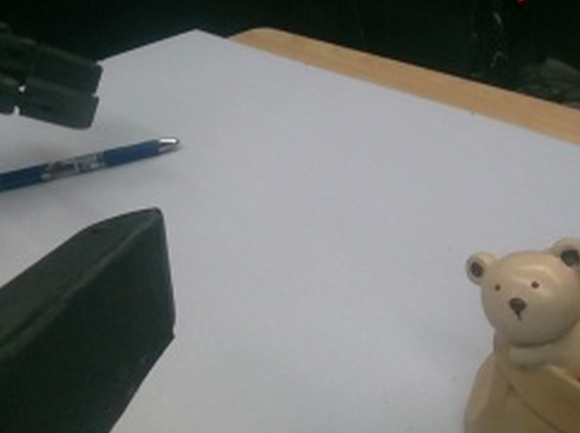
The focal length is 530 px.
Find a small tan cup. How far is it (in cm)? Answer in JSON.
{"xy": [547, 431], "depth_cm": 15.2}
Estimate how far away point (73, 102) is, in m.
0.327
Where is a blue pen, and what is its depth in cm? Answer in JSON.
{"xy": [123, 155], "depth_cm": 39.4}
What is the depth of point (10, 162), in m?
0.401
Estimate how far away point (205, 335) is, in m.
0.257
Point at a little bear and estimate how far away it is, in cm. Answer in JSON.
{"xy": [530, 282], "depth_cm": 13.9}
